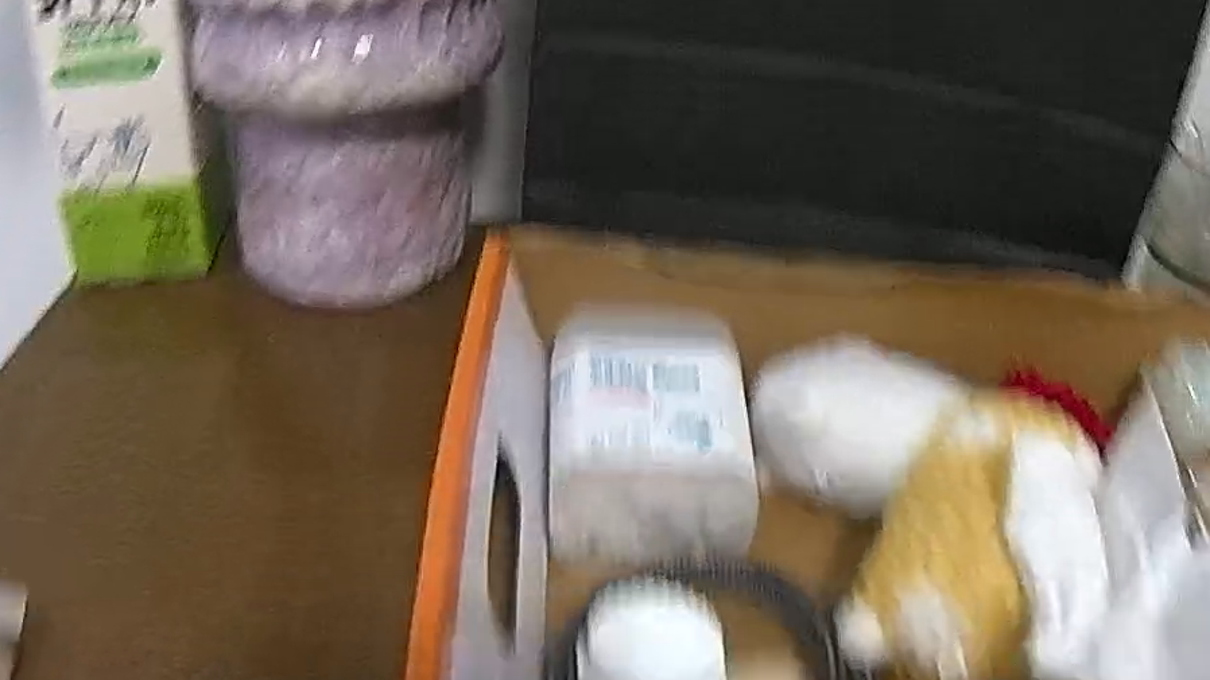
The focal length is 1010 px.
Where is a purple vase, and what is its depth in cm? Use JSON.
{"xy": [338, 11], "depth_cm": 32.2}
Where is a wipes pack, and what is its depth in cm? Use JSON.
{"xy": [654, 428], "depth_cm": 30.9}
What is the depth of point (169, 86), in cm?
36.2
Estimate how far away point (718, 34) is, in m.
0.35
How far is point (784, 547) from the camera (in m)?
0.33
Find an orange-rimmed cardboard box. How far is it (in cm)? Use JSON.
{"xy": [468, 511], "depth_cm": 24.1}
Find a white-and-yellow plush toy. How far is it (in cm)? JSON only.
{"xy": [931, 496], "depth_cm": 28.5}
